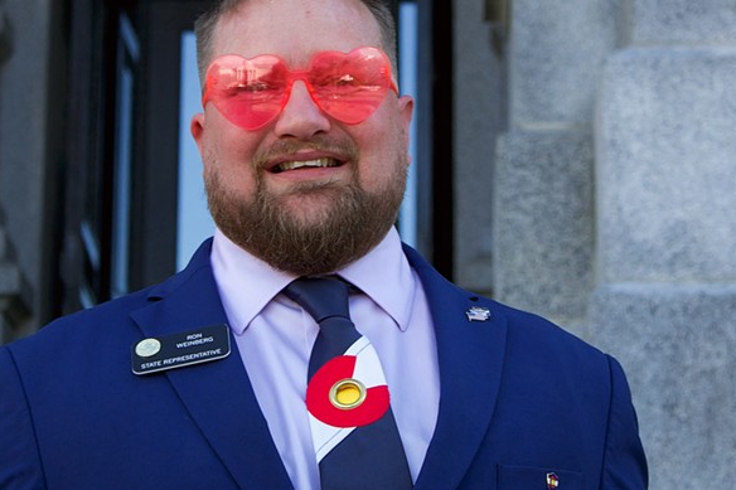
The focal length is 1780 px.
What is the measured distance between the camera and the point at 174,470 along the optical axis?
2.79 meters

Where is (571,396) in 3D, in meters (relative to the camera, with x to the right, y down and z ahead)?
(0.34, 0.25, 3.02)

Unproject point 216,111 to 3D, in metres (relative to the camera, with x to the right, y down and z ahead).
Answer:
(-0.27, -0.24, 3.13)

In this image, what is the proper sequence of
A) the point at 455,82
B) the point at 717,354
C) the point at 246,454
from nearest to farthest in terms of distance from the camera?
the point at 246,454 < the point at 717,354 < the point at 455,82

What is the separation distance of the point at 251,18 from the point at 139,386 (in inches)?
27.8

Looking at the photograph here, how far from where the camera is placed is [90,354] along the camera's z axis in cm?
299

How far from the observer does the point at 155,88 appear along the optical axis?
13519 mm

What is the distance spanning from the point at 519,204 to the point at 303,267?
3.07 metres

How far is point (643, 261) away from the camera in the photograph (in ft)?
18.3

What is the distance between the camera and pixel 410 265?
328 cm

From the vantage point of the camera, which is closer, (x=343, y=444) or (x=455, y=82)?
(x=343, y=444)

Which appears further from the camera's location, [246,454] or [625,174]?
[625,174]

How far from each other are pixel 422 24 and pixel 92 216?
2.66 meters

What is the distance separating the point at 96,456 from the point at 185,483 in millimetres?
160

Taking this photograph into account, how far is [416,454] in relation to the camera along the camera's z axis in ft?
9.42

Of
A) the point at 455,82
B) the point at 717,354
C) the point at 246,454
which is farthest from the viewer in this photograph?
the point at 455,82

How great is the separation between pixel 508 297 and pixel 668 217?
2.08 feet

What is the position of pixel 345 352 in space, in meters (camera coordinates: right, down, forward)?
(-0.04, 0.17, 2.90)

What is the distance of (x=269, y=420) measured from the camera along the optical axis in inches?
114

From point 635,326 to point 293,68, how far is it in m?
2.58

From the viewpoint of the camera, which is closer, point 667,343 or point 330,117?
point 330,117

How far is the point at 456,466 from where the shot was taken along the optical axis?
2790 millimetres

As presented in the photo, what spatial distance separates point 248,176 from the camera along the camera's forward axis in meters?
3.05
